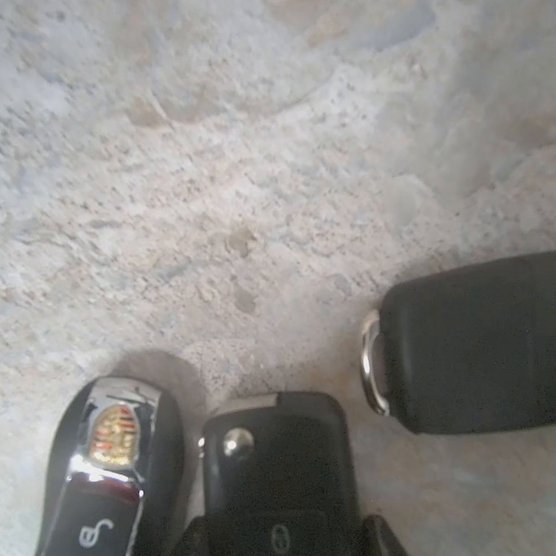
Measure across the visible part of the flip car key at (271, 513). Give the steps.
True span ≈ 3.4 cm
Opposite edges: (204, 517), (359, 510)
Span in pixels = √((359 - 204)² + (517 - 510)²) = 155 px
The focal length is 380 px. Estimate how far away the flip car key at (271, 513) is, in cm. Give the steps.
Distance = focal length × true span / span in pixels = 380 × 3.4 / 155 = 8.3 cm
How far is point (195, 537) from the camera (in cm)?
8.4
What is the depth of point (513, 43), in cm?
9.1
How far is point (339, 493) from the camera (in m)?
0.082
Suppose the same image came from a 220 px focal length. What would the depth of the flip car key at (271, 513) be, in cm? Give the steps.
Distance = focal length × true span / span in pixels = 220 × 3.4 / 155 = 4.8 cm
